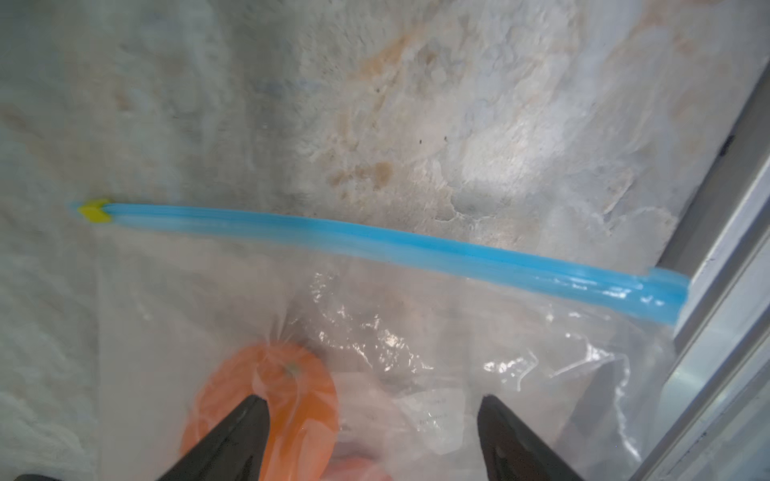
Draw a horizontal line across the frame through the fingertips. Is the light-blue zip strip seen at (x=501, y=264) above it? yes
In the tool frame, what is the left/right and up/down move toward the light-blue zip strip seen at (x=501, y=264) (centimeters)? right 6.5 cm, up 2.1 cm
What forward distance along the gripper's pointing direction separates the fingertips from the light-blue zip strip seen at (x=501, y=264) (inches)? approx. 2.2 in
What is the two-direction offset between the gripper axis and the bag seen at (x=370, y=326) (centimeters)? left 0.2 cm, down 2.2 cm
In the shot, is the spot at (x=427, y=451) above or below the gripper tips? below
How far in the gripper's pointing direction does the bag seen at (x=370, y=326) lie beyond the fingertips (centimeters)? approx. 6.3 cm
